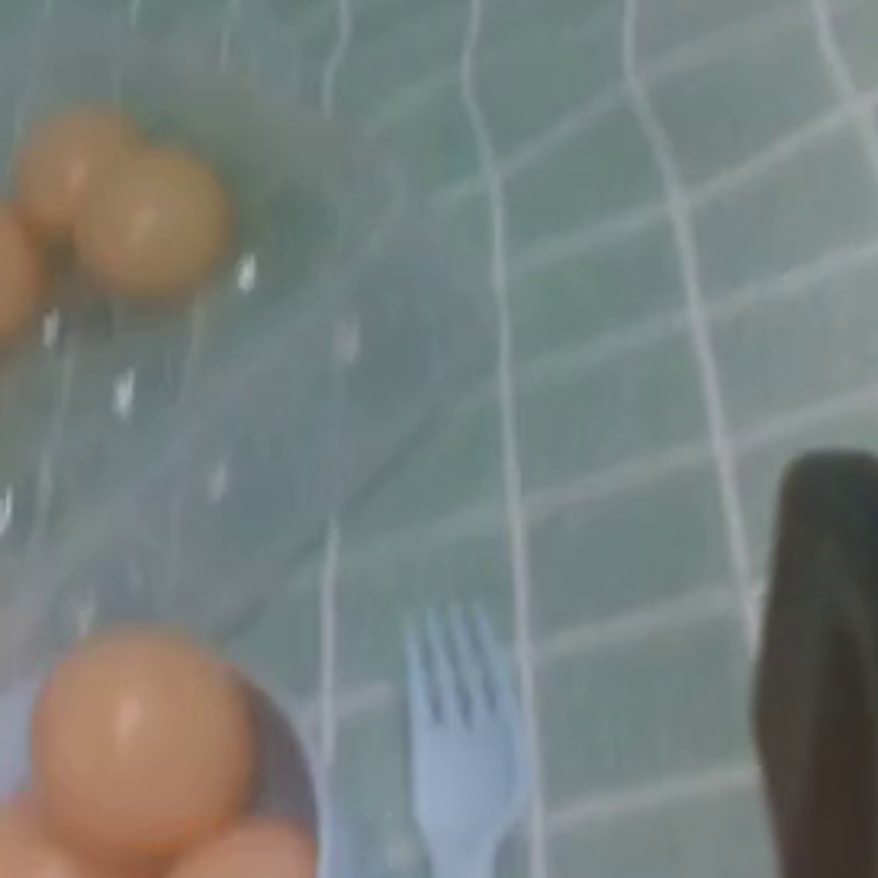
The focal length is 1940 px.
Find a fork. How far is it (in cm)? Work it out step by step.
Location: (467, 744)
Opposite edges: (416, 791), (528, 784)
Size in pixels = √((528 - 416)² + (791 - 784)²) = 112 px
Actual size ≈ 2.3 cm
Distance from the camera = focal length · actual size / size in pixels = 1940 · 2.3 / 112 = 39.8 cm
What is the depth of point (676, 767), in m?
0.36
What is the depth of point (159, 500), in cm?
48.7
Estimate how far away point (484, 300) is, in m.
0.47
